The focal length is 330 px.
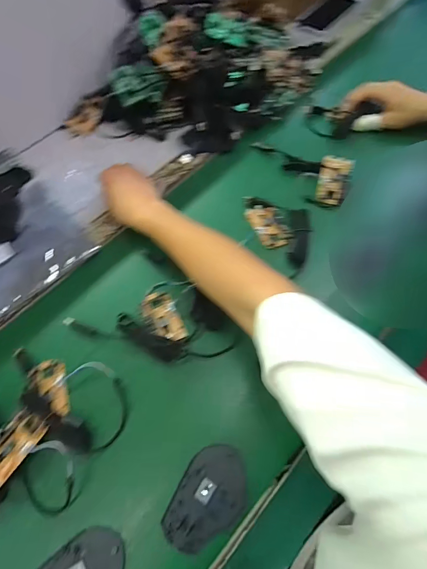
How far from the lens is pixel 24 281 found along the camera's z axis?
507mm

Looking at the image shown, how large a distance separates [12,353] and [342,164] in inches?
23.23

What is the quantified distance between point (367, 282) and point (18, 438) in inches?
19.91

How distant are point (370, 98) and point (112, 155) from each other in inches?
19.68

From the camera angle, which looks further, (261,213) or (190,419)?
(261,213)

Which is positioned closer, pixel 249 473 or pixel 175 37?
pixel 249 473

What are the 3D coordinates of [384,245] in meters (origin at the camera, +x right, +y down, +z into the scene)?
(0.262, -0.060, 0.505)

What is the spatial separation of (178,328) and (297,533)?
27.0 centimetres

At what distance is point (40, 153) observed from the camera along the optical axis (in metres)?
0.629

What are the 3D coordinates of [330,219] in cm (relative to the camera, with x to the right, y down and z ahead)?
(19.0, -10.6, 53.4)

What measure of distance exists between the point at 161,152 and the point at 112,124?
142 millimetres

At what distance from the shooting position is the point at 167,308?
1.548 ft

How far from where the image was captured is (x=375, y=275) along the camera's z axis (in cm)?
48.7

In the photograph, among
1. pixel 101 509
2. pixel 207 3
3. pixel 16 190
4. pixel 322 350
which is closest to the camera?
pixel 322 350

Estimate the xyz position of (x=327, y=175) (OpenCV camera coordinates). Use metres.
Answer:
(0.194, -0.186, 0.558)

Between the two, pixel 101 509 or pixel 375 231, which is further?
pixel 375 231

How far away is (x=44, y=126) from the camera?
0.788 metres

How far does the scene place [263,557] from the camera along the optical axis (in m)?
0.348

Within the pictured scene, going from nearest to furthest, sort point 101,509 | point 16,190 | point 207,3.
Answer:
point 101,509
point 16,190
point 207,3

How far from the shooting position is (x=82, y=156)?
61.6 centimetres

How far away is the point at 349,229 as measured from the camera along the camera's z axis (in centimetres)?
52.2

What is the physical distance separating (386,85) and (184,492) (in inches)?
29.29

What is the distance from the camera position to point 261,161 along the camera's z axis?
1.980ft
